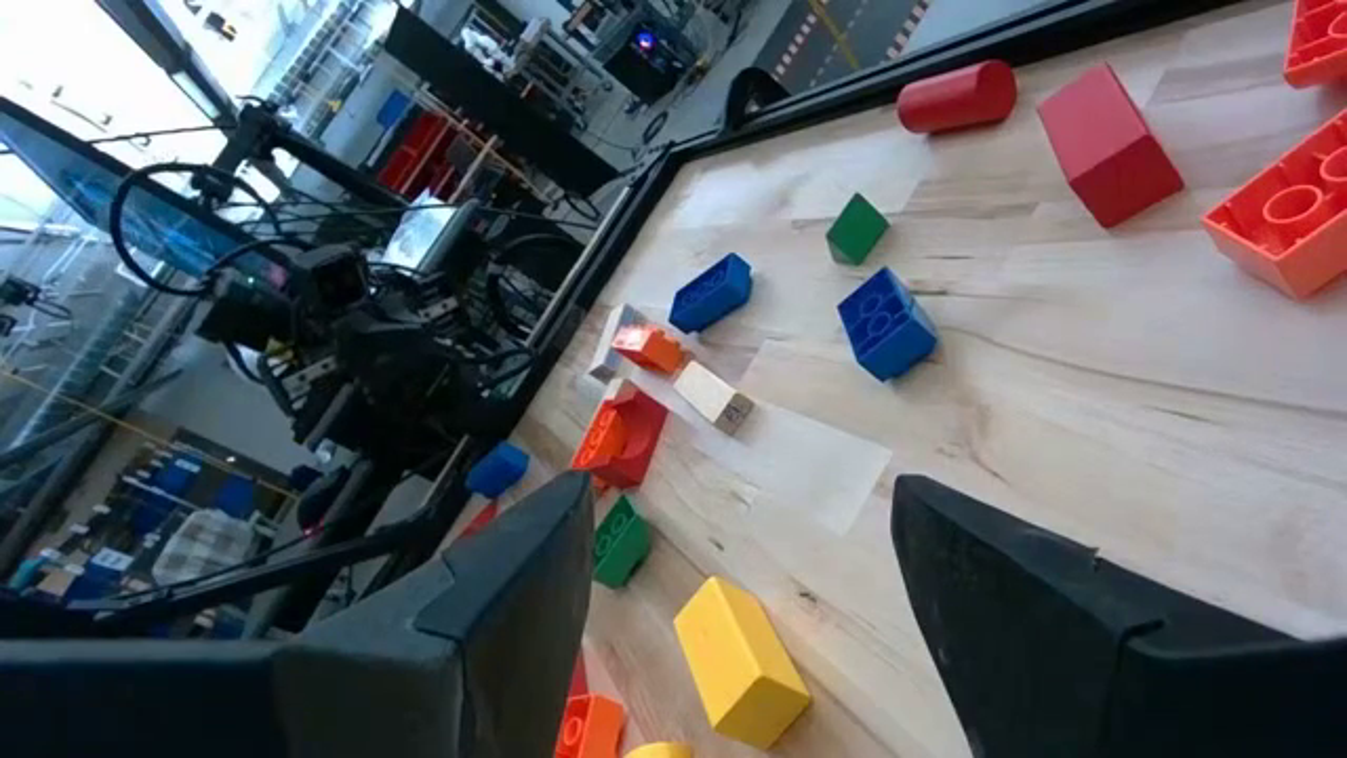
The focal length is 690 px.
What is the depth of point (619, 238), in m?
0.775
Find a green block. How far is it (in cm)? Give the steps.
Position in the image: (857, 230)
Edge pixels: (836, 257), (873, 209)
Size in the image = √((873 - 836)² + (257 - 209)²) = 61 px
True size ≈ 3.4 cm
Distance from the camera = focal length × true size / size in the image = 690 × 3.4 / 61 = 38.5 cm
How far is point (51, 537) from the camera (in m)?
3.295
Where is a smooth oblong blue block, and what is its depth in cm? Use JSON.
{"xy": [501, 466], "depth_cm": 65.3}
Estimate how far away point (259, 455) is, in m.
3.694
